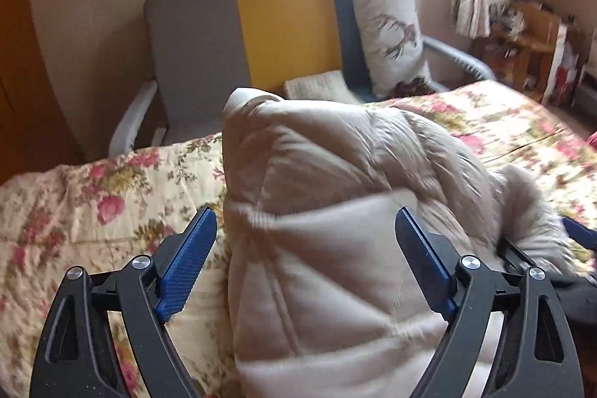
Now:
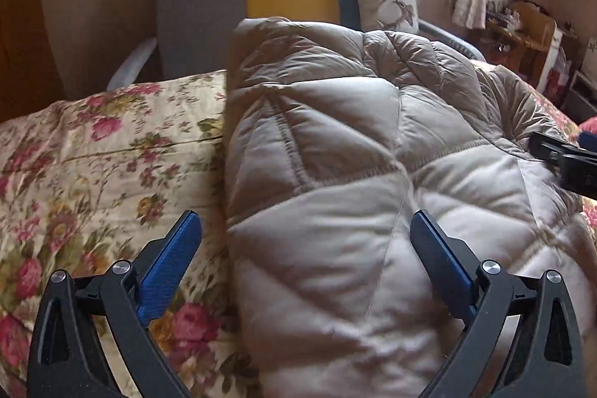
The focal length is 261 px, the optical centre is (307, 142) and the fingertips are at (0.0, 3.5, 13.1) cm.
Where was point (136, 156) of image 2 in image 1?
[143, 248]
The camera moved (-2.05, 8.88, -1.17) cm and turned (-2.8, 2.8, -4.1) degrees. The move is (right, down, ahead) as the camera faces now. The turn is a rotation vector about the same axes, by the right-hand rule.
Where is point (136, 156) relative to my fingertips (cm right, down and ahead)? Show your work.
Same point in image 1: (143, 248)
Lens distortion: too large to triangulate
Estimated depth ≈ 27.3 cm
Right of the camera ≈ -21.1 cm
Down from the camera ≈ 1.7 cm
From the fingertips = (right, down, depth) − fingertips = (-21.1, 1.7, 27.3) − (0.0, 3.5, 13.1) = (-21.1, -1.8, 14.2) cm
Between the fingers? no
